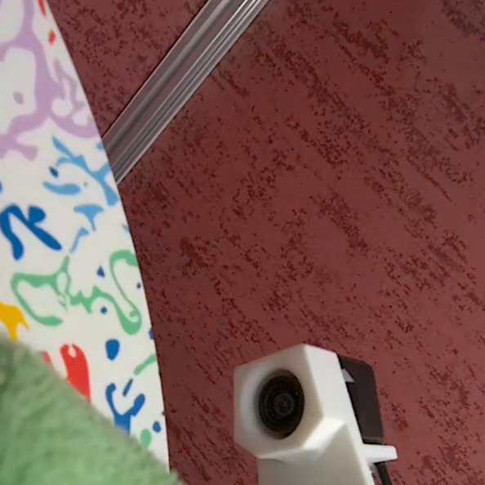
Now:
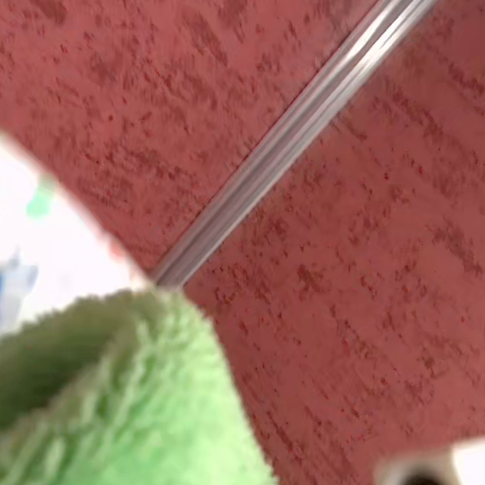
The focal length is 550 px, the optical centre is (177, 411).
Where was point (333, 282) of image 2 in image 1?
[217, 256]
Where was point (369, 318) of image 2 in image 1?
[255, 297]
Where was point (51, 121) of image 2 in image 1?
out of view
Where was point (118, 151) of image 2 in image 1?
out of view
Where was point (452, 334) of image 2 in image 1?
[338, 315]
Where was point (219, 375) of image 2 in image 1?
moved
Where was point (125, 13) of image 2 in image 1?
out of view
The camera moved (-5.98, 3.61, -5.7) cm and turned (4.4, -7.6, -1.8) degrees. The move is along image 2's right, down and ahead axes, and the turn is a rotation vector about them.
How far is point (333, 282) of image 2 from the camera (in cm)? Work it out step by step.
In image 1: (217, 256)
Lens distortion: small, but non-square pixels can throw off triangulation
Depth by eye ~ 68.2 cm
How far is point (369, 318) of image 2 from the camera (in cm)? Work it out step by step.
In image 1: (255, 297)
Lens distortion: small, but non-square pixels can throw off triangulation
Depth by eye ~ 66.0 cm
